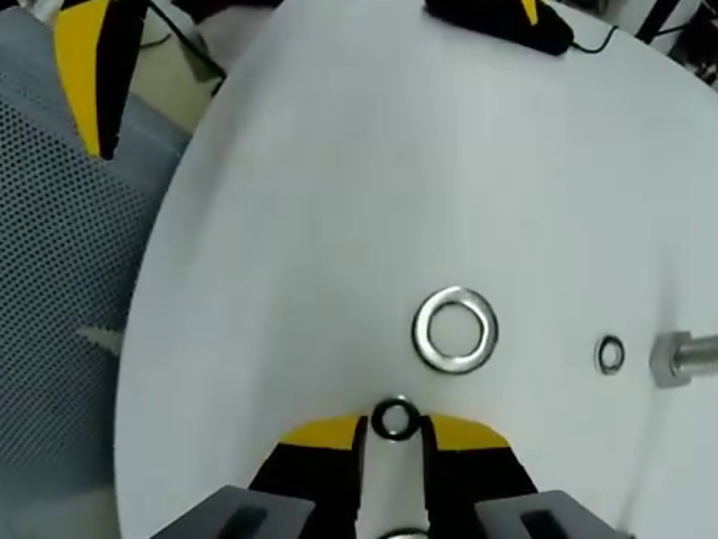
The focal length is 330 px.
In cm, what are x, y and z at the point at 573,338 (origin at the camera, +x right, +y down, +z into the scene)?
(9.6, 3.1, 12.3)

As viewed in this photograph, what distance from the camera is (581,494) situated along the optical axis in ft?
0.334

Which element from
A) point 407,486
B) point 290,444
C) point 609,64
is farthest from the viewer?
point 609,64

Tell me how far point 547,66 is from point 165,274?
0.267m

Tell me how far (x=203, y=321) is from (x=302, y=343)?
50 millimetres

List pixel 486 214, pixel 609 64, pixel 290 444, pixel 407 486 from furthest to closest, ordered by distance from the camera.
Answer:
pixel 609 64
pixel 486 214
pixel 407 486
pixel 290 444

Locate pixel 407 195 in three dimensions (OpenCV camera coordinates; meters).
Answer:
(0.022, -0.034, 0.147)

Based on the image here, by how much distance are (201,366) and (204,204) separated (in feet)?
0.265

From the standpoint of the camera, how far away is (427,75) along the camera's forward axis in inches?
6.61

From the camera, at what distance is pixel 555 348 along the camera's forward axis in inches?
4.85

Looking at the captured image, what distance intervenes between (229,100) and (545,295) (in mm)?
206

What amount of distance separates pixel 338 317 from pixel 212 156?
4.49 inches

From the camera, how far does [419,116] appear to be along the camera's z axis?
0.523ft

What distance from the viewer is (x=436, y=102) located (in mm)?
161

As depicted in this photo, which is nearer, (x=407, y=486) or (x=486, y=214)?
(x=407, y=486)

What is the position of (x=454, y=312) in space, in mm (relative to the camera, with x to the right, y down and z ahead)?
(39, 18, 132)

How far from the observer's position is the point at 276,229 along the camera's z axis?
14.8 cm

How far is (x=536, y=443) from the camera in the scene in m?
0.113

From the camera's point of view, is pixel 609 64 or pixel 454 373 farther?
pixel 609 64

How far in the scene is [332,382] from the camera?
12.8cm

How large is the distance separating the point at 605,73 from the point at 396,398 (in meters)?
0.267

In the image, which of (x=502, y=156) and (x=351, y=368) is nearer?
(x=351, y=368)

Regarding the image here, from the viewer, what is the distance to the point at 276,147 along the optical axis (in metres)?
0.161
